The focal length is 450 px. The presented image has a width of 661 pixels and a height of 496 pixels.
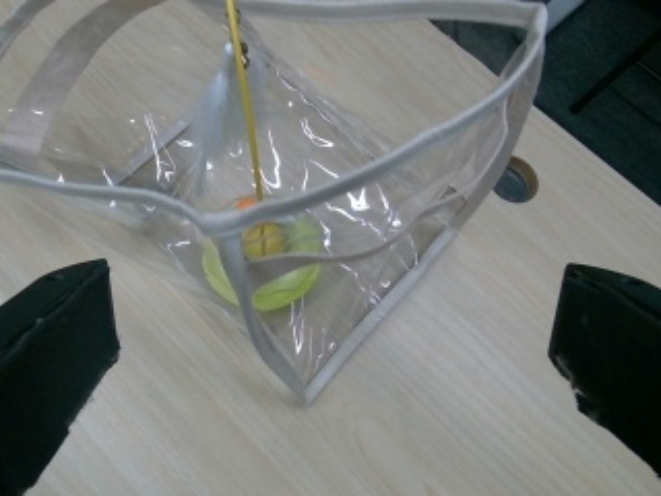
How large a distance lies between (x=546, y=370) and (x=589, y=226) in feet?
0.474

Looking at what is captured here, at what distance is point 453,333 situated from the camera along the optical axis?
378 mm

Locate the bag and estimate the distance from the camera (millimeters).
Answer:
(350, 236), 388 millimeters

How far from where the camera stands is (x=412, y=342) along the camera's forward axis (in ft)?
1.213

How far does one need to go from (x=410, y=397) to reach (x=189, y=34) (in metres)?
0.392

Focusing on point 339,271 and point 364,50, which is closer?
point 339,271

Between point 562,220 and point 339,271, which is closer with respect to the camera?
point 339,271

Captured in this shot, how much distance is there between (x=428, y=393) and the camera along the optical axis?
0.358 m

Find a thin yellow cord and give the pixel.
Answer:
[248, 106]

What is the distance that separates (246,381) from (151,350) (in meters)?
0.077

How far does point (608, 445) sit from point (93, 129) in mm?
501

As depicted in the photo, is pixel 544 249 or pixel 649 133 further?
pixel 649 133

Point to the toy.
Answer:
(267, 271)

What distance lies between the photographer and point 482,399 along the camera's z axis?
0.364 meters

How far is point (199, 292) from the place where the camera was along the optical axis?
1.162 feet

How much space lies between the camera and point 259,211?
0.579ft

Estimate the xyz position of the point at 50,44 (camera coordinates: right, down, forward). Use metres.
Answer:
(-0.268, -0.195, 0.405)

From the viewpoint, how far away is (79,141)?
1.237 feet

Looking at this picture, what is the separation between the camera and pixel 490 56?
1317 millimetres

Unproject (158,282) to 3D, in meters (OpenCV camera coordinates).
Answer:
(-0.139, 0.028, 0.351)
